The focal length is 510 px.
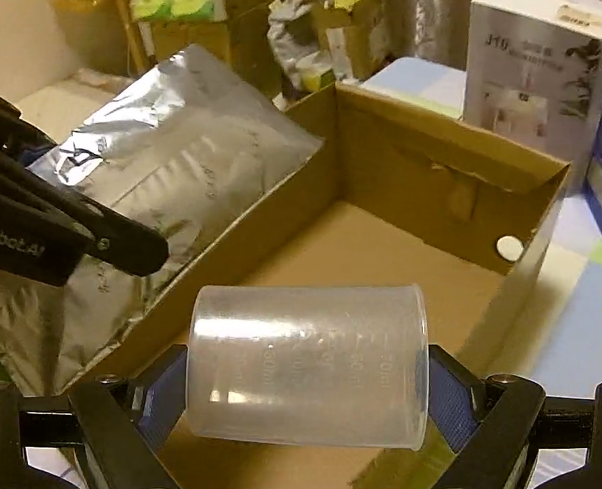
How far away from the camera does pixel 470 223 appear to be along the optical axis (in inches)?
15.67

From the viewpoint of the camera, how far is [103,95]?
4.507 ft

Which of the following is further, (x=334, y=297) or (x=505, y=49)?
(x=505, y=49)

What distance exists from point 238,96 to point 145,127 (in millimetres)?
50

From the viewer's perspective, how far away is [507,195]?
356 millimetres

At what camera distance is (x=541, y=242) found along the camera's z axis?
0.298 meters

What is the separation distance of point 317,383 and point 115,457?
0.070 meters

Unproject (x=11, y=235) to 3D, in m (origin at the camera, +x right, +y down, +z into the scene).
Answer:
(-0.071, -0.002, 0.110)

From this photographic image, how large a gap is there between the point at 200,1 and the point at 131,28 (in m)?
0.360

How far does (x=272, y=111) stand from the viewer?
0.238m

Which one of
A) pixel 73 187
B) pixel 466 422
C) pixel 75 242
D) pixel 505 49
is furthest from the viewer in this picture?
pixel 505 49

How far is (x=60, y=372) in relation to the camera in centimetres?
17.6

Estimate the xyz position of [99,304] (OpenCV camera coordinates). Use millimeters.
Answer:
(-77, 23, 184)

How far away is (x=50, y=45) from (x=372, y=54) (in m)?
1.069

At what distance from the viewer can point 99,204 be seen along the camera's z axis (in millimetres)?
168

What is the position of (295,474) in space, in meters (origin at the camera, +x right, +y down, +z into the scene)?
(-0.004, 0.150, 0.307)

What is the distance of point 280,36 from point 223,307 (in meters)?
1.106

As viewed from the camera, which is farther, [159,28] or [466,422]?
[159,28]

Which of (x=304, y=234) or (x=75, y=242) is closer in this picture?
(x=75, y=242)

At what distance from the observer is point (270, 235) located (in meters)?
0.438

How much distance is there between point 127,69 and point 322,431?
1675 millimetres

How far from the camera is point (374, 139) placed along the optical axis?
1.380ft

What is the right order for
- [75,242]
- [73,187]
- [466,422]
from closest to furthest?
[466,422], [75,242], [73,187]
